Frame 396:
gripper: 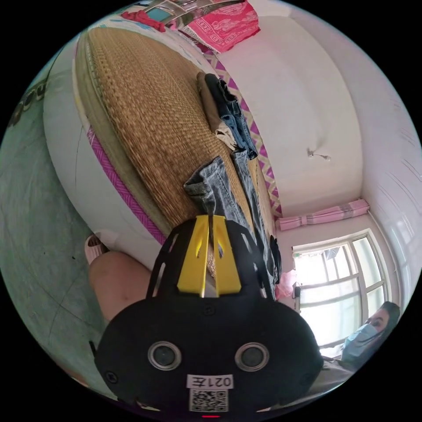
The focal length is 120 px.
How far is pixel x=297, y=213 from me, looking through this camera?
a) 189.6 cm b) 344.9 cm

b) 344.9 cm

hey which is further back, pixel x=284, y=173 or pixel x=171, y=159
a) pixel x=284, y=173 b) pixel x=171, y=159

a) pixel x=284, y=173

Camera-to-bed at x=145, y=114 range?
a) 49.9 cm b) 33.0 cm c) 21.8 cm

c) 21.8 cm

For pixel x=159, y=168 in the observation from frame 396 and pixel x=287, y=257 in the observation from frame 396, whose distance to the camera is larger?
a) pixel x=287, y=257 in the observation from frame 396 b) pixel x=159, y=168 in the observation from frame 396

a) pixel x=287, y=257 in the observation from frame 396

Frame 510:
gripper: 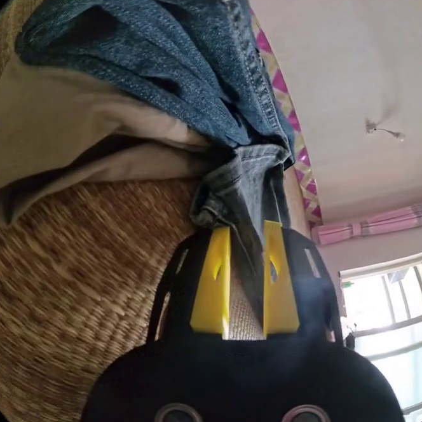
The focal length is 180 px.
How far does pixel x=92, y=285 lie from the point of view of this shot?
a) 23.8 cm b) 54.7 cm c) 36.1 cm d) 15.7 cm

d) 15.7 cm

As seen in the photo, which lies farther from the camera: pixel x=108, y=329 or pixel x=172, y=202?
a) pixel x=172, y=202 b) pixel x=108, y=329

a) pixel x=172, y=202

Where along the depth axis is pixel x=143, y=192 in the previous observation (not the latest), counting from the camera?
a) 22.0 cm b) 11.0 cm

a) 22.0 cm

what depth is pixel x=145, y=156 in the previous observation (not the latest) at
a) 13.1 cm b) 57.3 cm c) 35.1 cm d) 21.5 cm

d) 21.5 cm

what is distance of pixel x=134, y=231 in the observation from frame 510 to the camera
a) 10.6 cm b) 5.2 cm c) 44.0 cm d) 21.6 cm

d) 21.6 cm

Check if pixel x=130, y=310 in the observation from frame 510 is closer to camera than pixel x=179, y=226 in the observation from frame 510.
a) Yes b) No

a) Yes

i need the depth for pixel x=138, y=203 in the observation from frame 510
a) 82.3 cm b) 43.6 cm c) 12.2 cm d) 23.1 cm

d) 23.1 cm

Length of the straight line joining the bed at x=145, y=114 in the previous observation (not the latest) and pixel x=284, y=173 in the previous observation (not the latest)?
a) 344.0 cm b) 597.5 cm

a) 344.0 cm

